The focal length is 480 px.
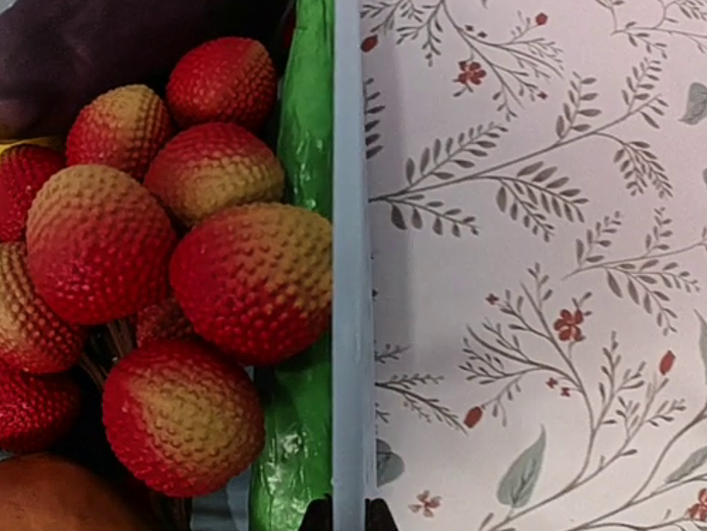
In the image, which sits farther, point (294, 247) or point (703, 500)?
point (703, 500)

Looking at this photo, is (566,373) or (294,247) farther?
(566,373)

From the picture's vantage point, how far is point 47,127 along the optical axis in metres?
0.126

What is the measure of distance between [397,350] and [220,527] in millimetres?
96

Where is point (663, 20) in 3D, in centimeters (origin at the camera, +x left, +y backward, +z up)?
(-16.3, -19.3, 12.8)

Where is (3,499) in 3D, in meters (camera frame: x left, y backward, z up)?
(0.090, -0.091, -0.060)

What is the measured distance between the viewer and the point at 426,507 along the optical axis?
0.165 metres

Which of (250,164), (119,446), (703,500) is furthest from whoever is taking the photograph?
(703,500)

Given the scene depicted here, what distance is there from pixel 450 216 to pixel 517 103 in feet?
0.198

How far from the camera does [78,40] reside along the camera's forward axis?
11.8cm

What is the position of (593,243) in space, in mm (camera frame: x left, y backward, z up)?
(-96, -177, 9)

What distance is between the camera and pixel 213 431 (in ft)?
0.312

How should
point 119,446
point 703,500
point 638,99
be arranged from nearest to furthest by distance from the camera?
point 119,446
point 703,500
point 638,99

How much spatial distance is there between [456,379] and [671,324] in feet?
0.310

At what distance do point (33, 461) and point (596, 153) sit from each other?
0.761ft

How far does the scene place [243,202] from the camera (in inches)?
4.61

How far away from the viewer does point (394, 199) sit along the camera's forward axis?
0.187 metres

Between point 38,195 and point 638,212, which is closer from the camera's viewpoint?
point 38,195

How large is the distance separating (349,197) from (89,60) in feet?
0.324

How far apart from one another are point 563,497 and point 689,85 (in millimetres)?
198

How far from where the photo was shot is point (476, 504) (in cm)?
16.3

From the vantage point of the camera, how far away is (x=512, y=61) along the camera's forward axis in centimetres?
19.5

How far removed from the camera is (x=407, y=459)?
169 millimetres
